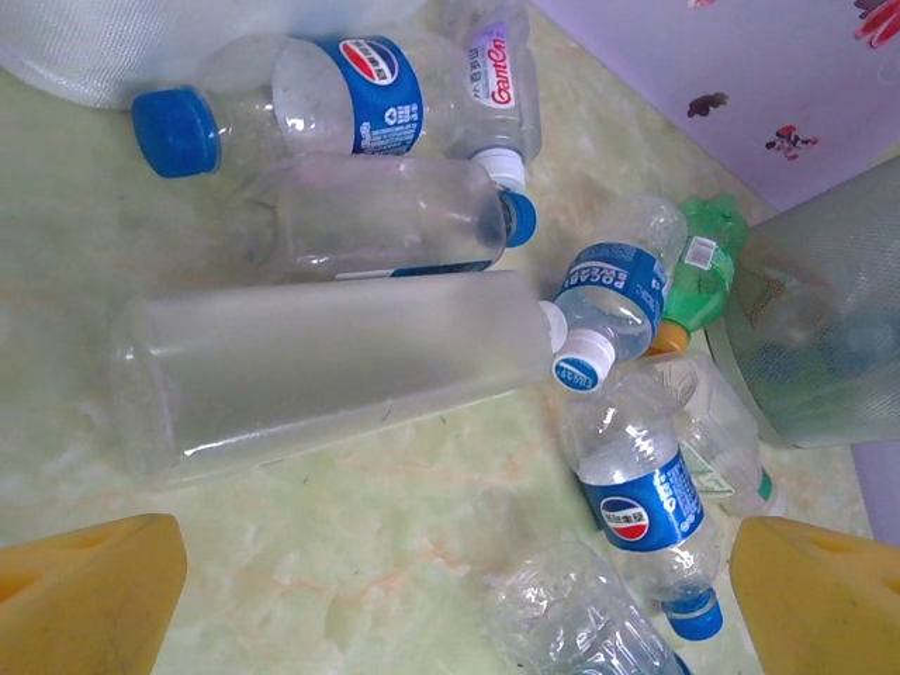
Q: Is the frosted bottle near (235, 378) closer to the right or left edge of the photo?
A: Left.
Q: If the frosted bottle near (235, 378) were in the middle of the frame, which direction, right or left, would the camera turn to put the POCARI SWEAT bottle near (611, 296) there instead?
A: Right.
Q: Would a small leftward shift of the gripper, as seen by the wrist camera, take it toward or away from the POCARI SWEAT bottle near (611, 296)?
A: Away from.
